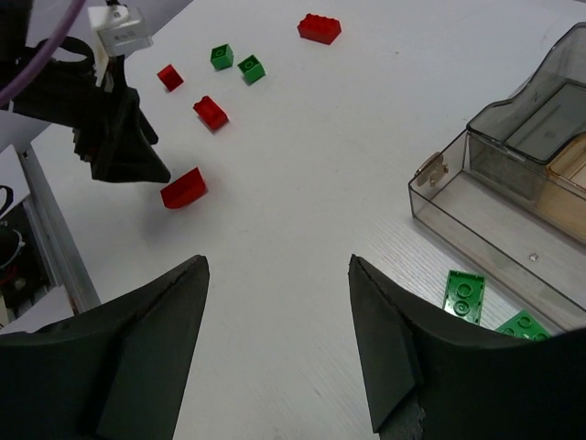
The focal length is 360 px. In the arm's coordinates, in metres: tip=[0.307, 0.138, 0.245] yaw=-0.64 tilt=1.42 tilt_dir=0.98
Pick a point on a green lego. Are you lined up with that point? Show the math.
Green lego: at (464, 288)
Spot straight below the gripper: (363, 358)
Error right in the picture ~ 0.100 m
Error up in the picture ~ 0.055 m
Picture right, in the arm's axes = (cos(yaw), sin(yaw)) = (cos(-0.64), sin(-0.64)) = (0.802, -0.597)
Picture up, in the arm's axes = (-sin(yaw), cos(yaw)) = (0.597, 0.802)
Move = error right * picture right + error up * picture up = 0.100 * (0.802, -0.597) + 0.055 * (0.597, 0.802) = (0.113, -0.016) m
Target = tip + move = (0.307, 0.138) + (0.113, -0.016) = (0.420, 0.122) m
Distance to move = sqrt(0.113**2 + (-0.016)**2) = 0.114 m
Lined up (within 0.02 m)? 0.114 >= 0.02, so no
